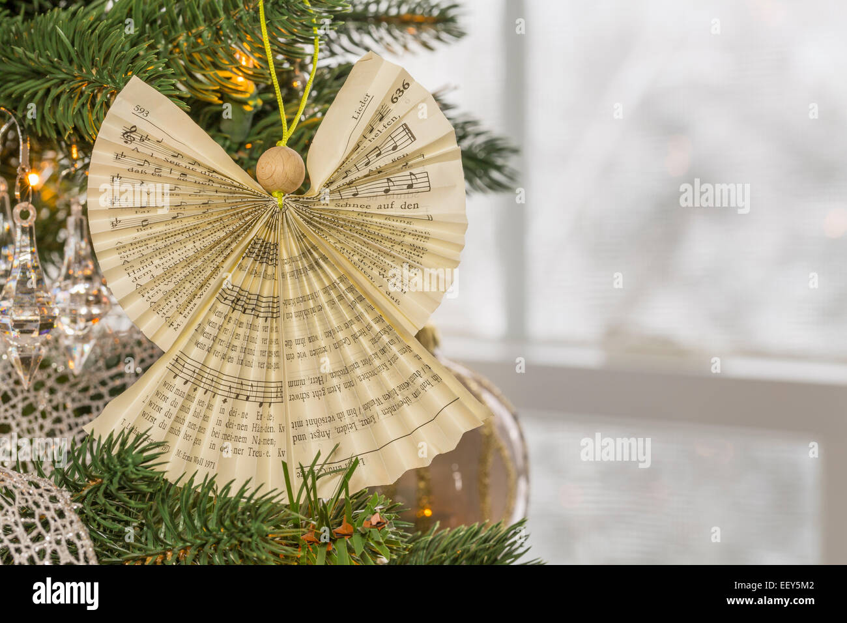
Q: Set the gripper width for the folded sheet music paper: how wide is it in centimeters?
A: 11.8 centimetres
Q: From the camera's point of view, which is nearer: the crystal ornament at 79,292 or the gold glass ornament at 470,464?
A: The crystal ornament
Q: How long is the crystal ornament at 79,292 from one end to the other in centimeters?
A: 5.4 centimetres
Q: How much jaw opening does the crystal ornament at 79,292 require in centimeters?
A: 1.7 centimetres
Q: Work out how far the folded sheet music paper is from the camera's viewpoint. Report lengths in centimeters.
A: 24.8 centimetres
